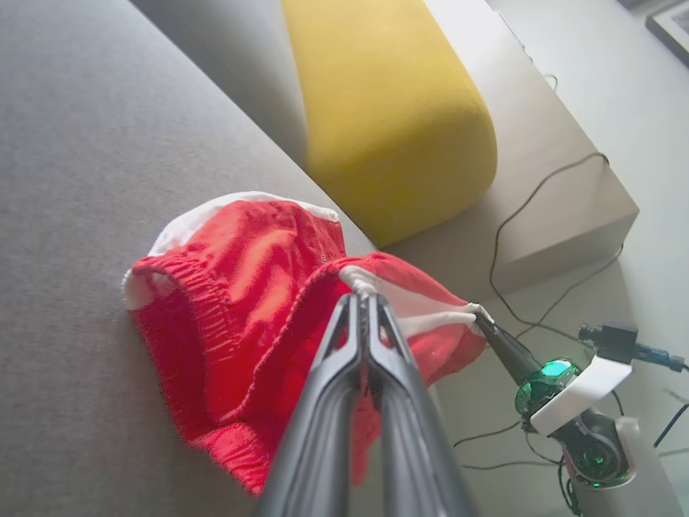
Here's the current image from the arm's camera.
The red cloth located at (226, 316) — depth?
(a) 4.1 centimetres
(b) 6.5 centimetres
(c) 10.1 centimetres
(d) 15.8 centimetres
d
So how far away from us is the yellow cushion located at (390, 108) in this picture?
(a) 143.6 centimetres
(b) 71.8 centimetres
b
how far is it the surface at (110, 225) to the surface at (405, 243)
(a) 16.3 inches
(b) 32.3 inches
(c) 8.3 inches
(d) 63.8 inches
b
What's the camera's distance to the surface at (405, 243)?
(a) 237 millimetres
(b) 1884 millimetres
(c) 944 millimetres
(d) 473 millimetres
c
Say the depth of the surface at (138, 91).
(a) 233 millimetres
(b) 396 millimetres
a
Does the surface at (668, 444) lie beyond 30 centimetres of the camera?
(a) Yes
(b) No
a
